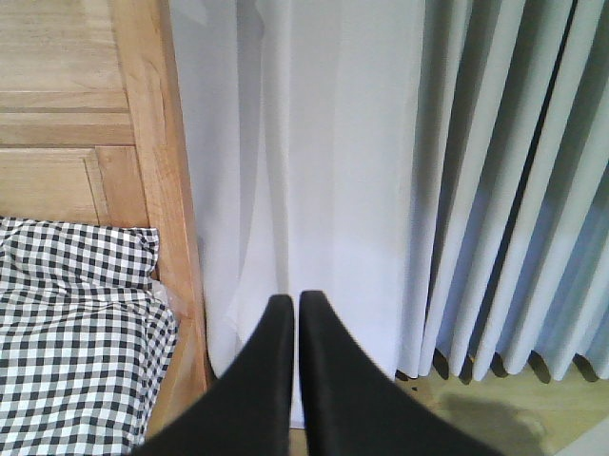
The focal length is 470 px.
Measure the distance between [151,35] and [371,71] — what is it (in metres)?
0.35

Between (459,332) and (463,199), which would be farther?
(459,332)

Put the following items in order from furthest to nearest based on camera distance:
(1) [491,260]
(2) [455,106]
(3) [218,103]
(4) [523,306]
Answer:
(4) [523,306] → (1) [491,260] → (2) [455,106] → (3) [218,103]

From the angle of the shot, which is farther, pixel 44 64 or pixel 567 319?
pixel 567 319

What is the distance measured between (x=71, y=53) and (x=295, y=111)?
13.31 inches

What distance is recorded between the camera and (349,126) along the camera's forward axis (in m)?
0.83

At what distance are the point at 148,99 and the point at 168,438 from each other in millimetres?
692

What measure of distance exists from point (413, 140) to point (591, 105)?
0.39 m

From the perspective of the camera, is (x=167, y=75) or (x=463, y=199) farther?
(x=463, y=199)

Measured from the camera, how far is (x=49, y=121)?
2.358ft

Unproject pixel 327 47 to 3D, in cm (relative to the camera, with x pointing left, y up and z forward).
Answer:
(-5.7, 26.4, 76.8)

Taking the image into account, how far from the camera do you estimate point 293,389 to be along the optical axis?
0.10 meters

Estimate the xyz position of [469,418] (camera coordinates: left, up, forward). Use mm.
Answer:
(-436, -517, 1176)

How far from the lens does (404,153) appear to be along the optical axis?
2.751ft

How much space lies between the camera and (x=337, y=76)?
79.3 centimetres

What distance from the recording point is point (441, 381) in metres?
1.27

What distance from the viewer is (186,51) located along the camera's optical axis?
0.79m

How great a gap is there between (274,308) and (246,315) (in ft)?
2.88

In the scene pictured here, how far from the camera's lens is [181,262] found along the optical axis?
0.83 meters

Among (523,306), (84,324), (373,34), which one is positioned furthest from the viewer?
(523,306)

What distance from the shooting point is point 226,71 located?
824 millimetres

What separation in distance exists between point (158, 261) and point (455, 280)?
704 millimetres

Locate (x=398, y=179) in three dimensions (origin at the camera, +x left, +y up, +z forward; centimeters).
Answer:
(-19.1, 5.5, 85.9)
